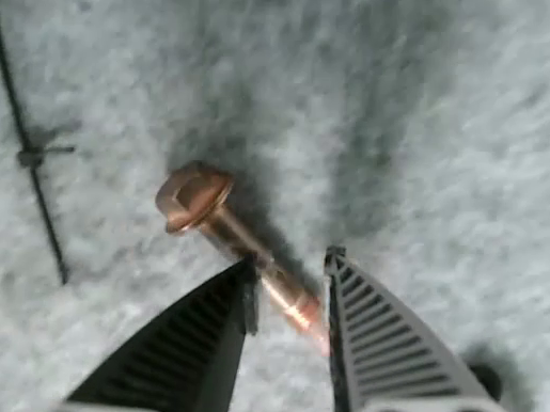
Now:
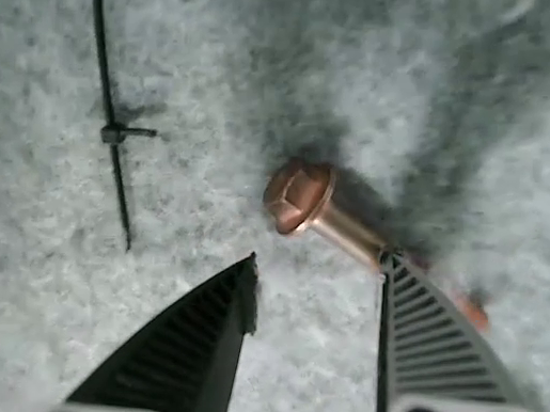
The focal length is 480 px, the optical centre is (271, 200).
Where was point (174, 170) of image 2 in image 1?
[101, 188]
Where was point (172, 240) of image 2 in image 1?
[111, 266]
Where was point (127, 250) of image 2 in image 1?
[63, 286]
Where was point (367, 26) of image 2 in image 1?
[267, 8]
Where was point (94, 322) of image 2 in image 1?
[38, 380]
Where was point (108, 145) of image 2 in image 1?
[26, 171]
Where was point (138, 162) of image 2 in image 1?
[61, 187]
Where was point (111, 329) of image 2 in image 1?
[57, 385]
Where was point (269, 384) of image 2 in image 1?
[244, 410]
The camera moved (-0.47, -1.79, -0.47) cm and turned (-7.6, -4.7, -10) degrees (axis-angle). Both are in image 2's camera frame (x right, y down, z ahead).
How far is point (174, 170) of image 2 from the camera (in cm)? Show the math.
Match in image 1: (101, 188)
Lens distortion: small
Corrected for the turn = (101, 188) rotated by (7.6, 4.7, 10) degrees = (152, 99)
Disparity in y = 99 - 170 = -71 px
Pixels from centre = 99 - 200 = -101 px
Depth = (focal length · move down - pixels from centre · move ahead) / disparity = (480 · (-1.79) - (-101) · (-0.47)) / (-71) = (-859.2 - 47.47) / (-71) = -906.67 / (-71) = 12.8 cm
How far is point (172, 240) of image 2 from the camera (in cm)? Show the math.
Match in image 1: (111, 266)
Lens distortion: small
Corrected for the turn = (111, 266) rotated by (7.6, 4.7, 10) degrees = (151, 177)
Disparity in y = 177 - 240 = -63 px
Pixels from centre = 177 - 200 = -23 px
Depth = (focal length · move down - pixels from centre · move ahead) / disparity = (480 · (-1.79) - (-23) · (-0.47)) / (-63) = (-859.2 - 10.81) / (-63) = -870.01 / (-63) = 13.8 cm
